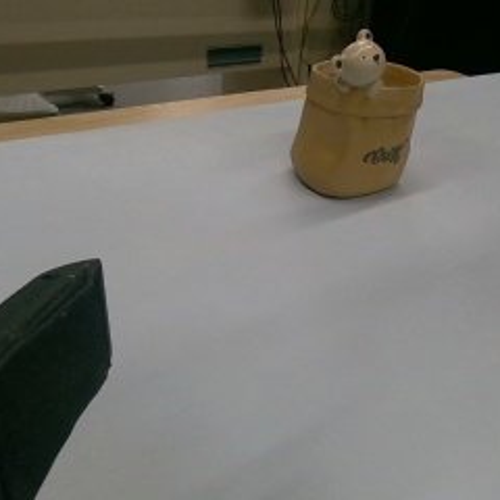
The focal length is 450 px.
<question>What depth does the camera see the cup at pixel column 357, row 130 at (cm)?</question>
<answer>28.9 centimetres.</answer>
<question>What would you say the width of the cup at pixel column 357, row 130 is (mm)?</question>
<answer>77 millimetres.</answer>
